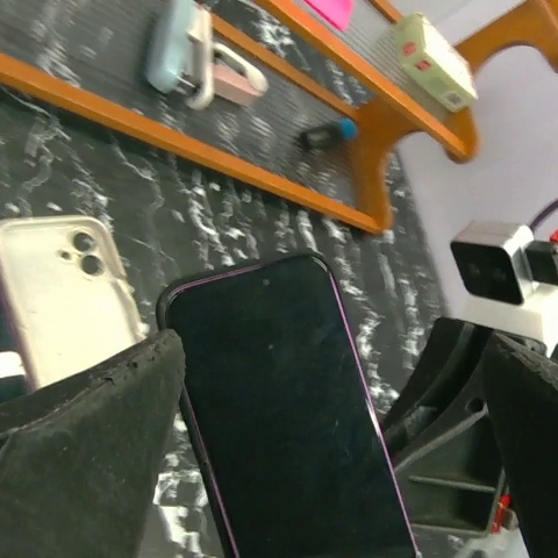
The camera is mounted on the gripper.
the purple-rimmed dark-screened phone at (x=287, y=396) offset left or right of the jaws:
1.8 centimeters to the left
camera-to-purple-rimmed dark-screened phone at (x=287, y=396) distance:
20.1 centimeters
